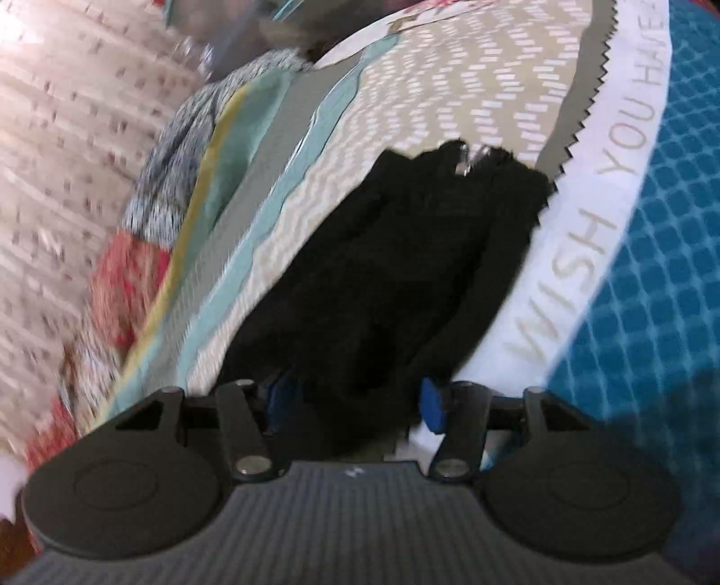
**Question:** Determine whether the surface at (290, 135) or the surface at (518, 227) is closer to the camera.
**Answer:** the surface at (518, 227)

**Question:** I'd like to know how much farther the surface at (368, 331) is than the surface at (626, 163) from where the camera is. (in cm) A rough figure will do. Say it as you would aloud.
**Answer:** six centimetres

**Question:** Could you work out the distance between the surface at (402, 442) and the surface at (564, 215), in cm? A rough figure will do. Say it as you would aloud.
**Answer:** ten centimetres

